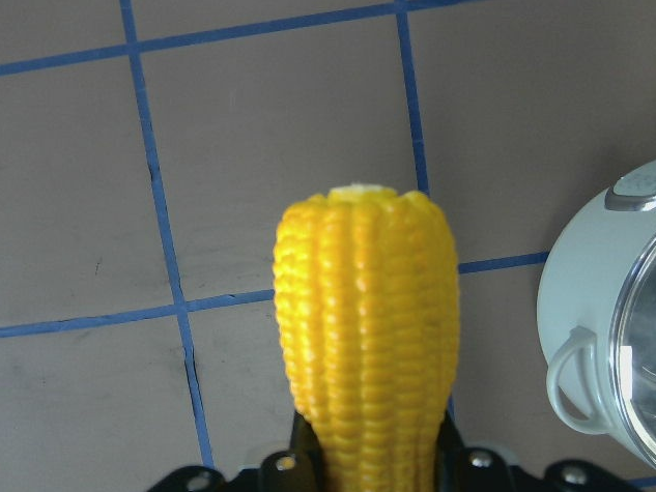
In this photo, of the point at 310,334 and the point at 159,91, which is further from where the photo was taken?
the point at 159,91

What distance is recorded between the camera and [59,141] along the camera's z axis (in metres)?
0.438

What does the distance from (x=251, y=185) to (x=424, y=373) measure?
1.127 ft

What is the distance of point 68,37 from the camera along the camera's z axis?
427mm

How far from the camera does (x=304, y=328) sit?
0.121m

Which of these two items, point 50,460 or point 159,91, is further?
point 50,460

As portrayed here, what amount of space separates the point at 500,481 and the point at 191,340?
1.288ft

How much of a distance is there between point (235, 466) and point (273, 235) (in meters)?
0.231

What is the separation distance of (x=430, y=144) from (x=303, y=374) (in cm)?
34.5

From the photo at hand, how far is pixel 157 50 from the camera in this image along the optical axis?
0.427m

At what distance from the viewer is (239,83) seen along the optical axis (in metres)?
0.428

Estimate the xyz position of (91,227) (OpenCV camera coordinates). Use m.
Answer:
(-0.219, -0.017, 0.446)

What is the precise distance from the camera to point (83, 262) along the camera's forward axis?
1.478 ft

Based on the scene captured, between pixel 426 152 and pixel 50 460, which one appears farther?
pixel 50 460

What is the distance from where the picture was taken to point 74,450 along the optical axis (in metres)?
0.473

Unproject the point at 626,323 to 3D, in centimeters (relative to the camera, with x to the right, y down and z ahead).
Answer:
(19.7, 5.1, 31.4)

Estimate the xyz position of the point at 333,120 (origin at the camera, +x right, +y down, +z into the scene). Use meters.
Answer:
(0.005, -0.113, 0.430)

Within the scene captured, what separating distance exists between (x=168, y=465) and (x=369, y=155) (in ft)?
1.175

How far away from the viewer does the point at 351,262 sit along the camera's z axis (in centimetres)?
11.5

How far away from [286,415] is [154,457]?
0.451 ft

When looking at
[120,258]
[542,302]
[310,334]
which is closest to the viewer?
[310,334]

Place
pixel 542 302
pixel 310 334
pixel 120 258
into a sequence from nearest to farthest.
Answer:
pixel 310 334 < pixel 542 302 < pixel 120 258

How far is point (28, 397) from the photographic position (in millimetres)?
468
